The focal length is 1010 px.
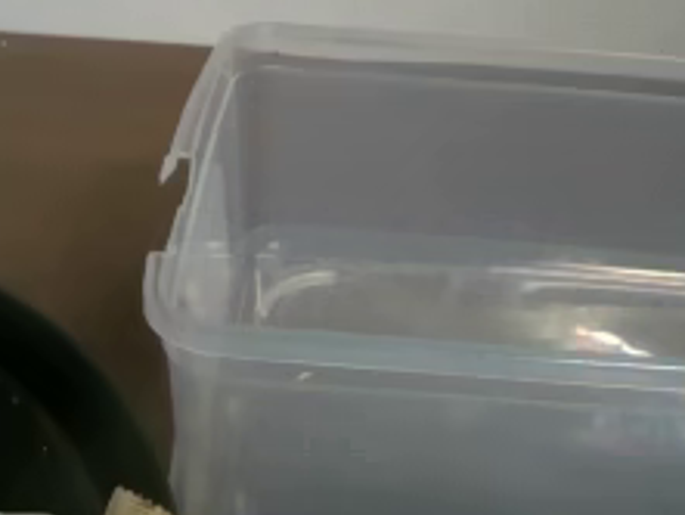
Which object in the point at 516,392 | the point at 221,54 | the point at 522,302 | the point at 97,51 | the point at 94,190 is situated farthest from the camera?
the point at 97,51

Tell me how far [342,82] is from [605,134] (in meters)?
0.109

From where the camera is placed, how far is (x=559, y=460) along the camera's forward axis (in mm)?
251

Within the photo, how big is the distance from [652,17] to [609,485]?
0.426 m

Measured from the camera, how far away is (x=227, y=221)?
32.8cm

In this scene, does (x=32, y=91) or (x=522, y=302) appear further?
(x=32, y=91)

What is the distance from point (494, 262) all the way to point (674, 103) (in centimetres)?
9.9

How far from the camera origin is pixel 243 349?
0.228 metres

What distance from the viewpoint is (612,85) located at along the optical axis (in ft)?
1.271

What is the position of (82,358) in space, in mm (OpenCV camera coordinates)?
(-86, 33, 339)

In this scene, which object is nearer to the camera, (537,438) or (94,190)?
(537,438)

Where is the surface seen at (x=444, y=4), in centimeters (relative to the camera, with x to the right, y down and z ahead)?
(6.3, -15.5, 60.2)

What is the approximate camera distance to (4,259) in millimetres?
414

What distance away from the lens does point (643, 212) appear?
1.376 feet

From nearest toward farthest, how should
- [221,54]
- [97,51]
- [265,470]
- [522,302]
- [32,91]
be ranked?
[265,470], [221,54], [522,302], [32,91], [97,51]

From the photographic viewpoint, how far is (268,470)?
25.5cm

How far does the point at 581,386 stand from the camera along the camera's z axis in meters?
0.229

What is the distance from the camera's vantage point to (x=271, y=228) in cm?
41.4

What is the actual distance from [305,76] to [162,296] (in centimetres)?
16.2

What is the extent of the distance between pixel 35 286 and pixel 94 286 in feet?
0.074

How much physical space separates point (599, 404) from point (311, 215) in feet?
0.661

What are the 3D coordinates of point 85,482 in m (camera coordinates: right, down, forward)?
(-0.078, 0.068, 0.315)

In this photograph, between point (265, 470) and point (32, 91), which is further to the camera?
point (32, 91)
